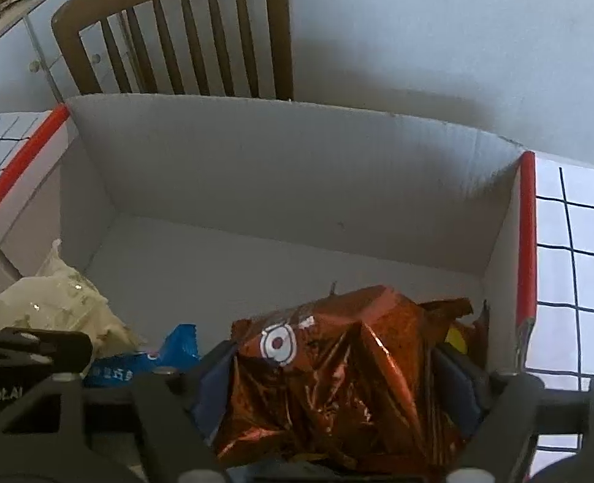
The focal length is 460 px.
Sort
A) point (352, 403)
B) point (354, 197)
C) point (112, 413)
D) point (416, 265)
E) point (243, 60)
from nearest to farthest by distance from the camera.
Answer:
point (112, 413)
point (352, 403)
point (354, 197)
point (416, 265)
point (243, 60)

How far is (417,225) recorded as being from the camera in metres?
0.257

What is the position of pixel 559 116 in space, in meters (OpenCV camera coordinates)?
(0.656, -0.319, 0.984)

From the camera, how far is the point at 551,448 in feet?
0.654

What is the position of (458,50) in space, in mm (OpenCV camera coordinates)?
(360, -437, 929)

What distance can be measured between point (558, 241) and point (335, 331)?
0.780ft

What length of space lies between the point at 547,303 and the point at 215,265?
0.715 ft

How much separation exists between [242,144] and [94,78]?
0.701m

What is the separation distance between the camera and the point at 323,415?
0.117 metres

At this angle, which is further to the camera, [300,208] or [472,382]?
[300,208]

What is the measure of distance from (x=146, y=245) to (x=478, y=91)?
37.17 inches

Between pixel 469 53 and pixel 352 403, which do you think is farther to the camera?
pixel 469 53

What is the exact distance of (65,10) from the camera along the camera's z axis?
2.192ft

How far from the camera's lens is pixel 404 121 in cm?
20.9

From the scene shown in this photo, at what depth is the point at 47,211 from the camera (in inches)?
10.30

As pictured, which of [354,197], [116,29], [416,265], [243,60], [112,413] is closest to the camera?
[112,413]

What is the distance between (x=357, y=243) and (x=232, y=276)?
0.273ft

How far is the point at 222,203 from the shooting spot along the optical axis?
294 mm

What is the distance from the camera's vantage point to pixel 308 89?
1.115 meters

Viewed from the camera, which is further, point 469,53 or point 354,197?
point 469,53

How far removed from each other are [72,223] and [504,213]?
0.273 m

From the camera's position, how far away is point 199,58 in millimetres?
870

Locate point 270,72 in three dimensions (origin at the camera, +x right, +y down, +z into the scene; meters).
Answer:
(-0.061, -0.359, 0.928)
